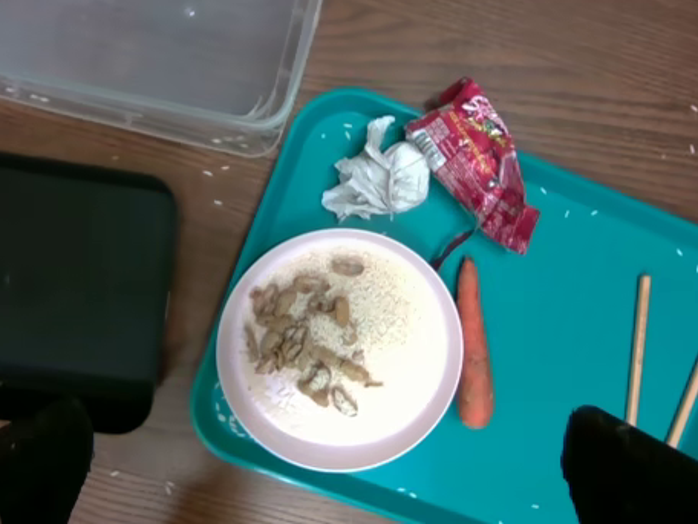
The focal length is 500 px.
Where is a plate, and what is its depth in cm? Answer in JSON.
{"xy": [319, 455], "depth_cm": 38.6}
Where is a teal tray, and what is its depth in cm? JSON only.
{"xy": [475, 477], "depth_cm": 40.7}
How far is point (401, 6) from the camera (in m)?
0.387
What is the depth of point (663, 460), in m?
0.070
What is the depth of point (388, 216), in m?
0.389
